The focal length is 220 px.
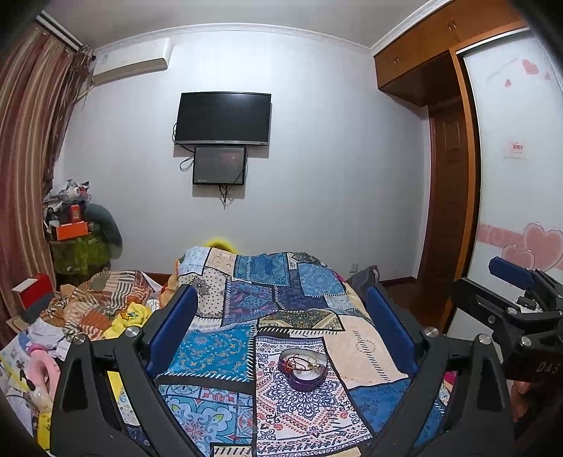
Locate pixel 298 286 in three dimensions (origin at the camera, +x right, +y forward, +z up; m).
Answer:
(0.074, 0.937, -0.268)

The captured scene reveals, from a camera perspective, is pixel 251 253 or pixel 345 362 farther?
pixel 251 253

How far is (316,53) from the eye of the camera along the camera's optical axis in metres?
1.527

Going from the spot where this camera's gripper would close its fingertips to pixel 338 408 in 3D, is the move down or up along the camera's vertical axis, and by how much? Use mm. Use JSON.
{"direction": "down", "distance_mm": 273}

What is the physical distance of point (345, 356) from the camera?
423 millimetres

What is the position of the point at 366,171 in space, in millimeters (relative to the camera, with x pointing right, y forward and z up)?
(760, 1811, 499)

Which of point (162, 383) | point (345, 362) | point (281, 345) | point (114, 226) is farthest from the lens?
point (114, 226)

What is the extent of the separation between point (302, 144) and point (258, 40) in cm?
111.5

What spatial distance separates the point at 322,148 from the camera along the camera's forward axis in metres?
1.701

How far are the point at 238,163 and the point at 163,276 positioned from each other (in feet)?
3.104

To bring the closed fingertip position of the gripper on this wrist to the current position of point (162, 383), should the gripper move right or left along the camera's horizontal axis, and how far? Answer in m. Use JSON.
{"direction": "left", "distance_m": 0.228}

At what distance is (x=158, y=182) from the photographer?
1500mm

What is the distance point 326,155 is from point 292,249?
0.838 meters

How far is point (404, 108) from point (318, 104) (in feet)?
3.327

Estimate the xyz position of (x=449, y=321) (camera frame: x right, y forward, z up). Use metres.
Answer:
(1.076, 0.980, -0.612)

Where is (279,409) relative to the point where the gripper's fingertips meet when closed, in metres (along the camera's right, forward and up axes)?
(-0.004, 0.138, -0.275)

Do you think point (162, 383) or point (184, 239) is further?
point (184, 239)

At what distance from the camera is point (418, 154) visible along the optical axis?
74.57 inches

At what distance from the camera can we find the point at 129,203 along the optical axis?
4.814 feet

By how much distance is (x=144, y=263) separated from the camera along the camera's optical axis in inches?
62.04

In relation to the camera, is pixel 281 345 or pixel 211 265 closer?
pixel 281 345

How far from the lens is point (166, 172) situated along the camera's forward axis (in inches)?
59.08

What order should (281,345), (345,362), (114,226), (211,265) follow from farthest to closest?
1. (114,226)
2. (211,265)
3. (281,345)
4. (345,362)

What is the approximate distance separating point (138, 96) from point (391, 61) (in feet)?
7.539

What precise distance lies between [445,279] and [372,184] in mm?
1202

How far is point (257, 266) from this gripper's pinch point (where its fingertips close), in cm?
90.0

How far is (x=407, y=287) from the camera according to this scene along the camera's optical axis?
203.6 cm
